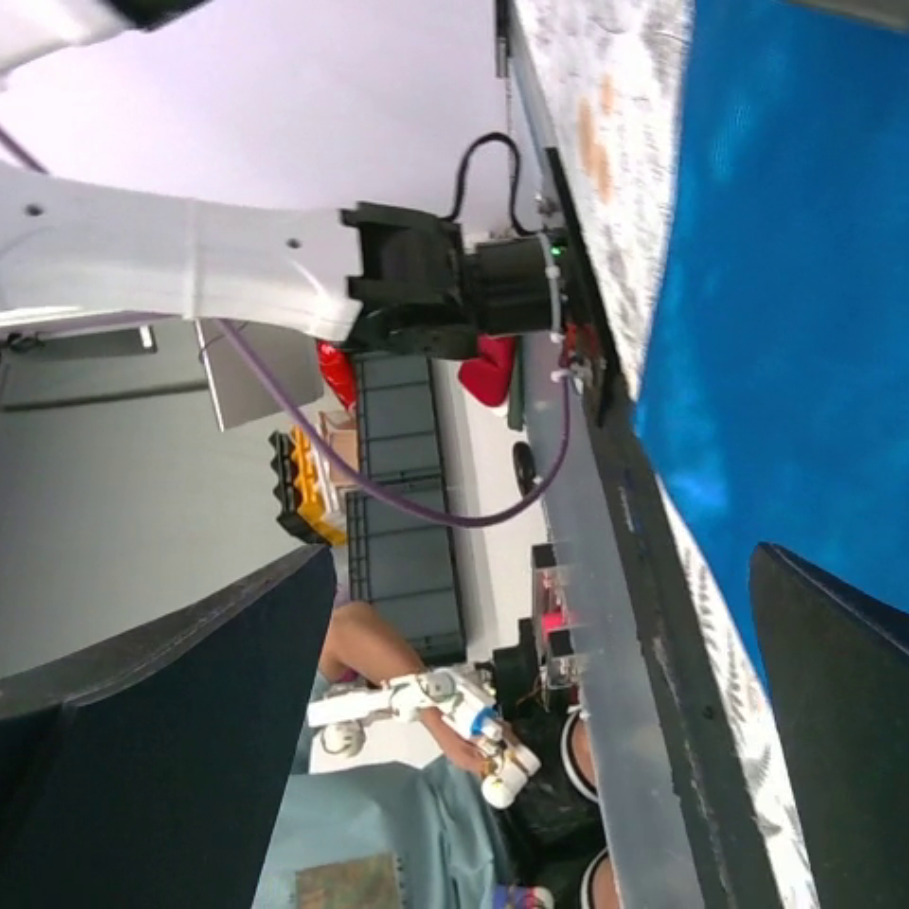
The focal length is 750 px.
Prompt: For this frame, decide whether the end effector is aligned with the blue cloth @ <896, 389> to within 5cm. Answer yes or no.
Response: no

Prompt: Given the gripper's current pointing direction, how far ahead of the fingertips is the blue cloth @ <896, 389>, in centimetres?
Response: Close to 2.5cm.

